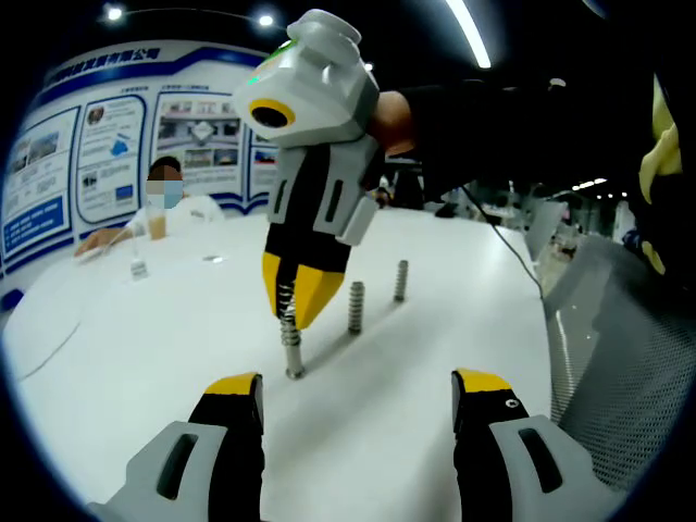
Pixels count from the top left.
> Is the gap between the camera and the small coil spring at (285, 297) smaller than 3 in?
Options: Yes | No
No
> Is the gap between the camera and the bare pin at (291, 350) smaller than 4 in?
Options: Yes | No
No
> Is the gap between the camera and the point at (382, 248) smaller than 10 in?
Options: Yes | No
No
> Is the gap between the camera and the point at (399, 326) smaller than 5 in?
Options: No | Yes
No
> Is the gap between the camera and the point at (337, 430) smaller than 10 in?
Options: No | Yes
Yes
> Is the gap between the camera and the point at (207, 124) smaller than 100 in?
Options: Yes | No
Yes
